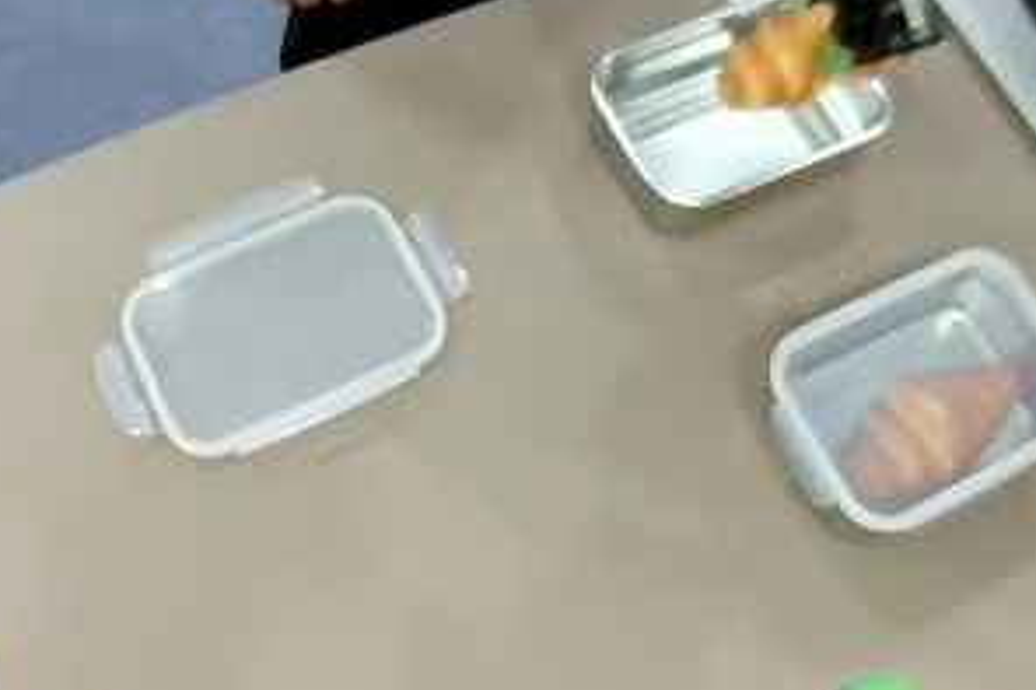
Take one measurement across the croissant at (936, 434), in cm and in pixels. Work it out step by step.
Actual size ≈ 6.8 cm
Edges: (889, 387), (969, 467)
Apparent size = sqrt((969 - 889)^2 + (467 - 387)^2) = 113 px
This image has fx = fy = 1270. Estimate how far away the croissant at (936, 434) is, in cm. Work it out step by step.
Distance from the camera = focal length * actual size / apparent size = 1270 * 6.8 / 113 = 76.4 cm
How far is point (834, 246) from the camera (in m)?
0.819
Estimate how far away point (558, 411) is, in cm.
76.9
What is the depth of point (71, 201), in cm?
81.7
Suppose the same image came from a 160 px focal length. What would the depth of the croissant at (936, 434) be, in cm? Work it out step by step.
Distance from the camera = focal length * actual size / apparent size = 160 * 6.8 / 113 = 9.6 cm
